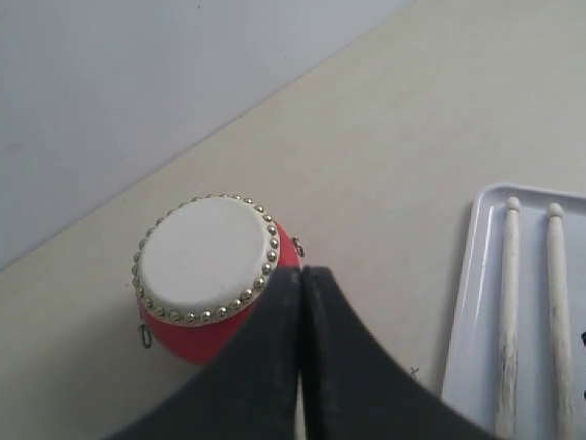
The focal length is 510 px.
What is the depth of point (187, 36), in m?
0.586
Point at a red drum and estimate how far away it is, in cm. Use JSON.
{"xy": [206, 258], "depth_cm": 41.4}
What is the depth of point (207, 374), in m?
0.074
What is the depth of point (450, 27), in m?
0.751
